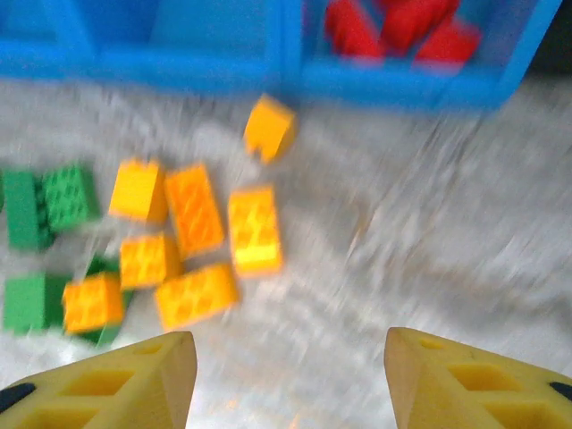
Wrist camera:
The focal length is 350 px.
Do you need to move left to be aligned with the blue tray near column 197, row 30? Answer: yes
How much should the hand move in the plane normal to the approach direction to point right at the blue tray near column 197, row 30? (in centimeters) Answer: Shift 8.1 cm to the left and 8.9 cm up.
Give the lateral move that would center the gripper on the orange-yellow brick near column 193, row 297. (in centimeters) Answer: Close to 6.9 cm to the left.
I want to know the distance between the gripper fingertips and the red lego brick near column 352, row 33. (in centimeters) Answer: I'd put it at 25.2 cm.
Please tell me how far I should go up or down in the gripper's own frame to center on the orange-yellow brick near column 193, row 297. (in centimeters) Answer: Move the gripper 9.0 cm down.
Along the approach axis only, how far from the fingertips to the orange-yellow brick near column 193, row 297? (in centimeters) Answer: Estimated 13.4 cm.
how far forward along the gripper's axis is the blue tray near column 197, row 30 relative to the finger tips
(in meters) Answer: 0.288 m in the pointing direction.
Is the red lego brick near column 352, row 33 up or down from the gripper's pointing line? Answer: Move the gripper up.
